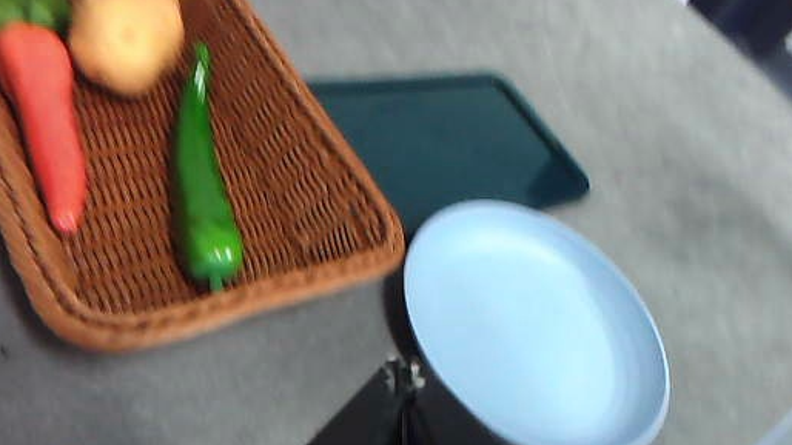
**Question:** Which should a helper touch first if told to work through the objects from left to right in this photo, the carrot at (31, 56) or the long green pepper at (210, 240)?
**Answer:** the carrot

**Question:** Would a small pan to the right move the plate at (532, 325) closer to the edge of the picture?
**Answer:** no

**Question:** Suppose the robot spins its wrist half a turn around the camera's viewing axis. Would the long green pepper at (210, 240) then appear left or right of the carrot?
**Answer:** left

**Question:** Would an arrow drawn from the gripper pointing away from the potato aim to the left or right?
**Answer:** right

